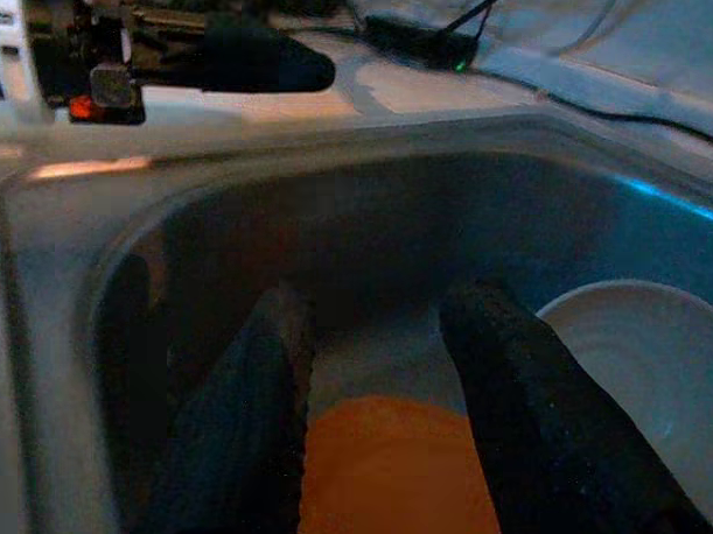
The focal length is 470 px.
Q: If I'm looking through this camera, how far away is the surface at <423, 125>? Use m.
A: Roughly 0.338 m from the viewpoint.
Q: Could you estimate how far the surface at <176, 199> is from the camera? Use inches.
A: Around 8.4 in.
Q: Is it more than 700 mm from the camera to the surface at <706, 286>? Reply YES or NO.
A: NO
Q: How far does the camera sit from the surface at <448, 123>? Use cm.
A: Maybe 34.9 cm.
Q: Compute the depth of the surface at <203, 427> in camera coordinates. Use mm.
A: About 63 mm from the camera.
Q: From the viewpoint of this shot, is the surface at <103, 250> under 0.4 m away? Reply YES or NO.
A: YES
